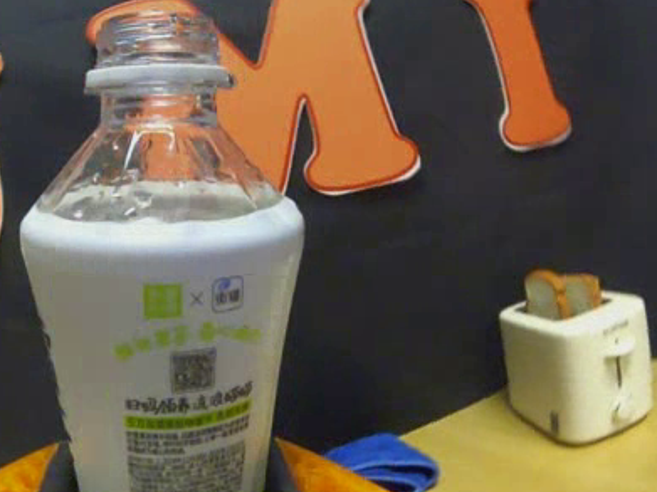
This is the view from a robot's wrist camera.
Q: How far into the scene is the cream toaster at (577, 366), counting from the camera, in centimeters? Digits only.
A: 51.6
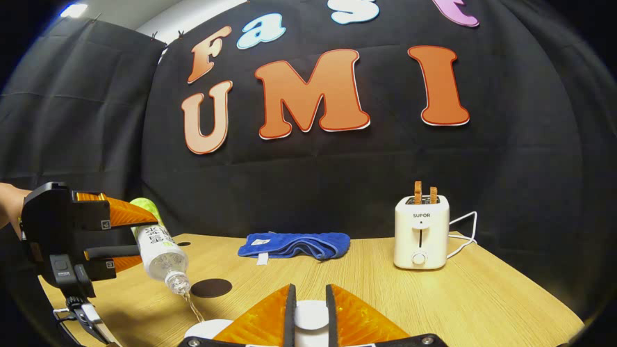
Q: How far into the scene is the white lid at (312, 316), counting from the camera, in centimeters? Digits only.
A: 10.2
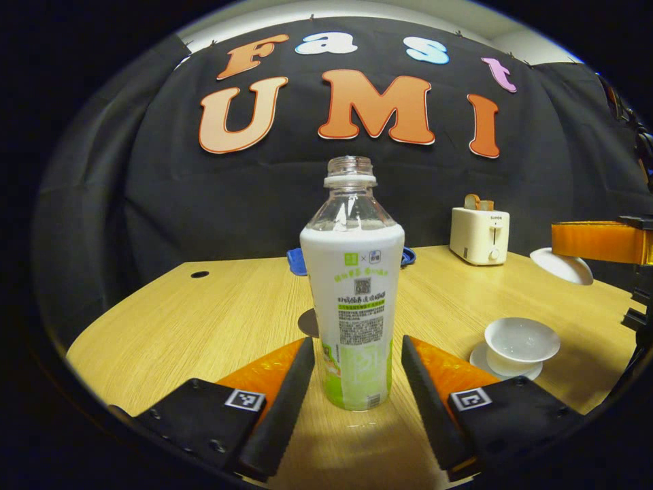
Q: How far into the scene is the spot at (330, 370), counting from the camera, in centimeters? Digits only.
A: 12.8
